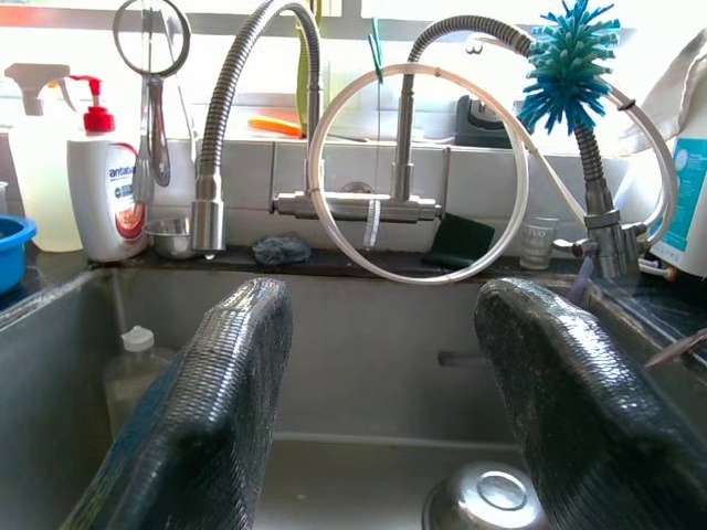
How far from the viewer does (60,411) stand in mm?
411

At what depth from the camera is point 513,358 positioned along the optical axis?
3.31 inches

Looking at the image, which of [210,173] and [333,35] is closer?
[210,173]

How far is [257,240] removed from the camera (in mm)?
521

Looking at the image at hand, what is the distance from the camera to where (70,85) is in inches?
18.37

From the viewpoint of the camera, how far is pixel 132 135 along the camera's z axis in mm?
486

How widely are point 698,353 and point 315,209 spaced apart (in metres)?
0.35

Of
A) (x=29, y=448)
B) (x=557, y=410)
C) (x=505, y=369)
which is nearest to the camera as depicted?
(x=557, y=410)

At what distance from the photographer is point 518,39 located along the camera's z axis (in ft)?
1.13

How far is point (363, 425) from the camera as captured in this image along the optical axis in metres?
0.54

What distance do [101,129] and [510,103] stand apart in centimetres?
45.8

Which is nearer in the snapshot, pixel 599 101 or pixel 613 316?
pixel 599 101

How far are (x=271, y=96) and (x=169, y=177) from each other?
15.9 cm

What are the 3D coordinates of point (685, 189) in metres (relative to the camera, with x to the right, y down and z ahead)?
(0.314, -0.071, 0.417)

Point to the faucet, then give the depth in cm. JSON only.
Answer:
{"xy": [398, 204], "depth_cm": 47.1}

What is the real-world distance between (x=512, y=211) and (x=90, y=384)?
0.50 m

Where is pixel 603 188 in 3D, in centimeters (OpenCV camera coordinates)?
(18.8, -5.7, 33.4)

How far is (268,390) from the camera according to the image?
78 millimetres
